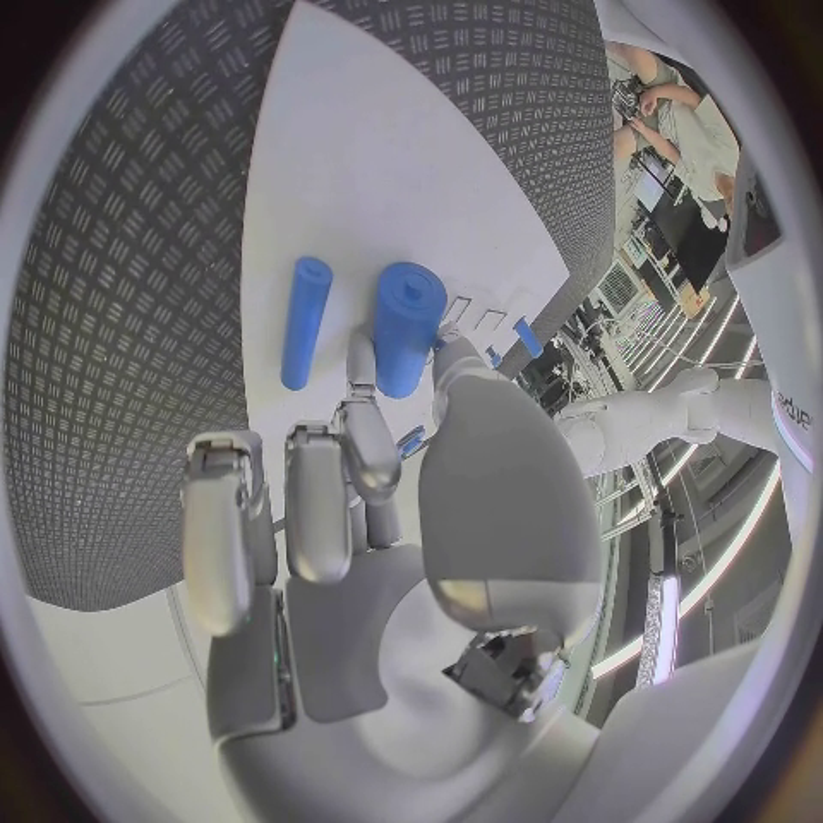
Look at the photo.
What is the longest measurement of the thin rod, in inches?
1.9 inches
